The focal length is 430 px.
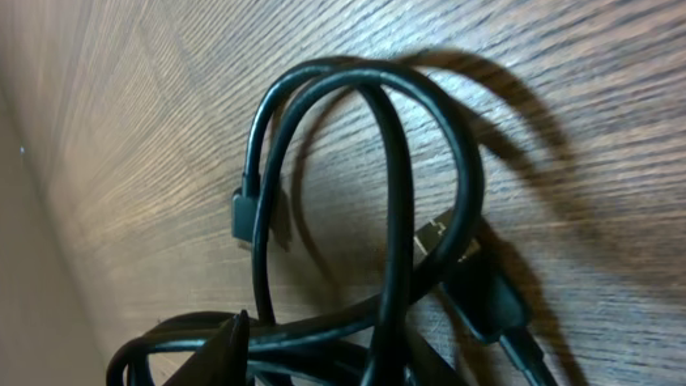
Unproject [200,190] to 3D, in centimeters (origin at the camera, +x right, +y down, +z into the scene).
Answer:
(-7.5, -0.1, 21.9)

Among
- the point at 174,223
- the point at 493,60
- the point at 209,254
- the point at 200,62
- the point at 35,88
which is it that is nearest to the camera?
the point at 493,60

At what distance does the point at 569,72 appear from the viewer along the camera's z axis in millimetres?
85

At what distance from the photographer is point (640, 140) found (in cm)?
8.1

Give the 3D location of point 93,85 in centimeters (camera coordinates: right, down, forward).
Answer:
(-18.5, -7.9, 30.0)

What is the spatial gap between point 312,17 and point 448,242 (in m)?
0.08

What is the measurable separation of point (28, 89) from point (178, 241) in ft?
1.29

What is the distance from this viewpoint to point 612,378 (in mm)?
98

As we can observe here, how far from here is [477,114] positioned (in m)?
0.10

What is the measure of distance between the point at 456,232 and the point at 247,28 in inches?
4.27

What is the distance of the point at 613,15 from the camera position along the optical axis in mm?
77

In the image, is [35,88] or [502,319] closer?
[502,319]

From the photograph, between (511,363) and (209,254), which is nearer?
(511,363)

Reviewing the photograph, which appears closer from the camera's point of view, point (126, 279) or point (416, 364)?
point (416, 364)

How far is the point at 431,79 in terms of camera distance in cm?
10.6

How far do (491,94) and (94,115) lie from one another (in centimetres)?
32.1

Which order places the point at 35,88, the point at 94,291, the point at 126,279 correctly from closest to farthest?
the point at 126,279 → the point at 35,88 → the point at 94,291

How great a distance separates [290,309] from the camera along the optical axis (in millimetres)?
189

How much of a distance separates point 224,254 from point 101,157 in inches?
7.63

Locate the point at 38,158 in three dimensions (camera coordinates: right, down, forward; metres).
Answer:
(-0.440, -0.049, 0.582)

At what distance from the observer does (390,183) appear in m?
0.10

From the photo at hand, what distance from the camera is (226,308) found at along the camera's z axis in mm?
240

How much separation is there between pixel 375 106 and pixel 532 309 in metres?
0.06
